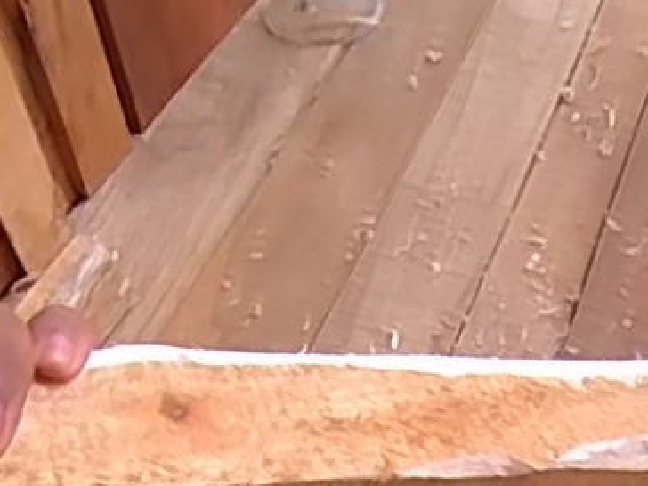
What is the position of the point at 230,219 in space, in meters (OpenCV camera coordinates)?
(-0.066, -0.016, 0.784)

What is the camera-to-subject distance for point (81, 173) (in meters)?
0.799

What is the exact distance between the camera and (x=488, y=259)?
29.13 inches

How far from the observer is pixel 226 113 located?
86.4 cm

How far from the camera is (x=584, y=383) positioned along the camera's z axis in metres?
0.375

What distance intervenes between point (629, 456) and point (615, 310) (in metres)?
0.344

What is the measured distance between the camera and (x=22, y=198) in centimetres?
71.8

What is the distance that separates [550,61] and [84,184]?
373 mm

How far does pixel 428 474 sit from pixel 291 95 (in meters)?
0.578

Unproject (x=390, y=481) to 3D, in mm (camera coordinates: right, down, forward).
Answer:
(19, 69, 315)

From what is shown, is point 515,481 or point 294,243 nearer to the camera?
point 515,481

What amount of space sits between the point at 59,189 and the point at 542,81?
0.373 m

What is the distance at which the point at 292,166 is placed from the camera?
810 mm

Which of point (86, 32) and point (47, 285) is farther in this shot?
point (86, 32)

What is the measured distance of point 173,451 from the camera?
0.291 meters

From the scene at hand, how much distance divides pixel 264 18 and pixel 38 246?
0.300 m

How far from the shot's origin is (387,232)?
0.756 metres

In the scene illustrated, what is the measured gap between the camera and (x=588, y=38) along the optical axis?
2.892 ft

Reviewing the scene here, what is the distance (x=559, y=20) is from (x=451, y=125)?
15.7 centimetres

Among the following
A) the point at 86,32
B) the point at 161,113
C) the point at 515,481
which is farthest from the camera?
the point at 161,113

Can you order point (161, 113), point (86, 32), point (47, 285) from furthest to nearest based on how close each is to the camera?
point (161, 113), point (86, 32), point (47, 285)

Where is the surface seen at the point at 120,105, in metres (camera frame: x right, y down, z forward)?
(-0.149, -0.100, 0.812)
